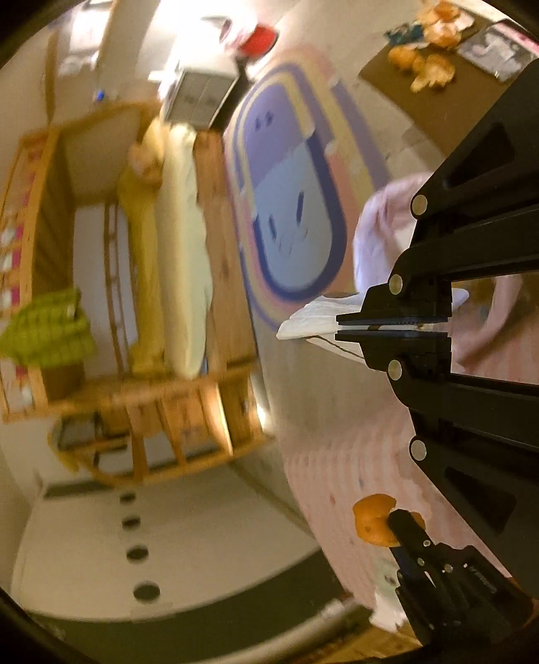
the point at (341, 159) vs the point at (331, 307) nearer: the point at (331, 307)
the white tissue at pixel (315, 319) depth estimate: 0.5 ft
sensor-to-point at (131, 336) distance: 7.3 ft
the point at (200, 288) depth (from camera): 3.9 ft
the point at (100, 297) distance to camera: 6.8 ft
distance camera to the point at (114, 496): 5.1 ft
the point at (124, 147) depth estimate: 4.7 ft
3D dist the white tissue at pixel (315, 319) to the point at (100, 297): 8.8 ft
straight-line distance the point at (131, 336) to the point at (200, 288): 5.0 ft
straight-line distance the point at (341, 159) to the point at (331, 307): 2.6 ft
